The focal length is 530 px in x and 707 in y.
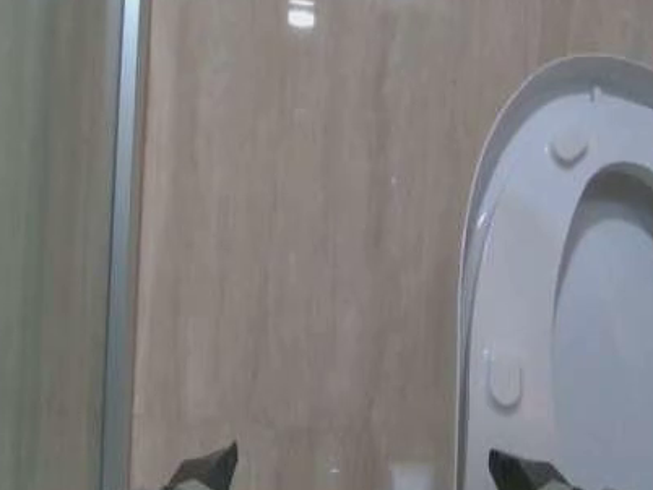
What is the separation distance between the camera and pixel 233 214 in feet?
2.681

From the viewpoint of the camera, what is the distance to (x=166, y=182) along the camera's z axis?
815 mm

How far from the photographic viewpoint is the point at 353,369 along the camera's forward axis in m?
0.812

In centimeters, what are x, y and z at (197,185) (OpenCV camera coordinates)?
(-20.0, -6.7, 81.7)

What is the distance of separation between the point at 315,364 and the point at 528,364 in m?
0.390

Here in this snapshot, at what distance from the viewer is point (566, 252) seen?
56.6cm

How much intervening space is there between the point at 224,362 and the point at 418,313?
30.4 centimetres

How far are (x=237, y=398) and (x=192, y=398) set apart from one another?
0.068m

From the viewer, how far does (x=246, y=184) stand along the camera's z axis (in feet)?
2.694

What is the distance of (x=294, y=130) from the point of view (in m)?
0.831

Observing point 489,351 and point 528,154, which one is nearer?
point 489,351

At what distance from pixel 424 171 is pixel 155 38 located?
1.448 feet

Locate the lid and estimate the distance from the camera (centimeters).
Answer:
(648, 339), 55.6 centimeters

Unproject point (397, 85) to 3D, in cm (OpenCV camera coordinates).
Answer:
(10.8, -18.8, 84.4)

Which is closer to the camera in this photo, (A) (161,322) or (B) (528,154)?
(B) (528,154)

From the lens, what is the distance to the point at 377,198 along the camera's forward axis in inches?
32.67

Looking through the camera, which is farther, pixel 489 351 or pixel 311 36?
pixel 311 36

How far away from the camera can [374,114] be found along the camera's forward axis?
0.839m

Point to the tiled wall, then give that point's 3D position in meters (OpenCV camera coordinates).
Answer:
(291, 226), at (-0.057, -0.021, 0.820)
